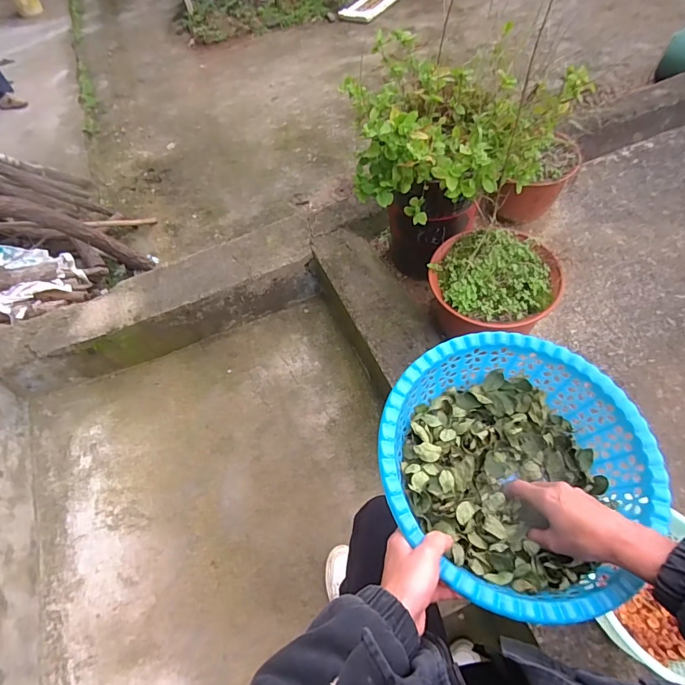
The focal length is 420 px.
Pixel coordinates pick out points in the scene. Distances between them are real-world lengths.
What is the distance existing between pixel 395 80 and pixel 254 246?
69.0 cm

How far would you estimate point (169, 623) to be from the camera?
1128 millimetres

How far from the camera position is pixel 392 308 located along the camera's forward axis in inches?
49.55

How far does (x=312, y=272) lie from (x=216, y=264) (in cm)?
32.7

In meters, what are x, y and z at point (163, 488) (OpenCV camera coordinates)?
(-0.556, 0.455, 1.320)

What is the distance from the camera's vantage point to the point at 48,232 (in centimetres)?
222.9

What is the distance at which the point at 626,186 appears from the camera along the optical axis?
1.522 metres

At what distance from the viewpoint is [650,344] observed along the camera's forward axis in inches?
48.81

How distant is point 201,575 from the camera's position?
1.182m

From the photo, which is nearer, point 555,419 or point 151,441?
point 555,419

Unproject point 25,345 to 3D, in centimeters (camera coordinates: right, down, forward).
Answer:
(-100.9, 1.0, 135.1)

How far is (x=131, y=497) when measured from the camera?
4.198 feet

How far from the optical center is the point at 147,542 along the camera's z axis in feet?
3.981

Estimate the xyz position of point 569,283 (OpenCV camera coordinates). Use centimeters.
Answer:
(72.5, -18.7, 135.0)

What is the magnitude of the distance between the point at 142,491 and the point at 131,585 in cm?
25.1

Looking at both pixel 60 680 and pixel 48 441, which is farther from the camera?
pixel 48 441

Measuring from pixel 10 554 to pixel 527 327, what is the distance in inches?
56.39

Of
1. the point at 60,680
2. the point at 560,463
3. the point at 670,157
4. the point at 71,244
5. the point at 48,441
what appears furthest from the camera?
the point at 71,244

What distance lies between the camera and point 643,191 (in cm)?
150.9

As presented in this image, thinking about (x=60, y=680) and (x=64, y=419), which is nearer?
(x=60, y=680)

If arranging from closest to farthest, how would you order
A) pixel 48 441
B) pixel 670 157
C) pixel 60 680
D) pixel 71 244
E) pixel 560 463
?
pixel 560 463
pixel 60 680
pixel 48 441
pixel 670 157
pixel 71 244

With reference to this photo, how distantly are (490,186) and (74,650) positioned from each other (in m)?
1.531

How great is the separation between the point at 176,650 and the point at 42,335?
3.352ft
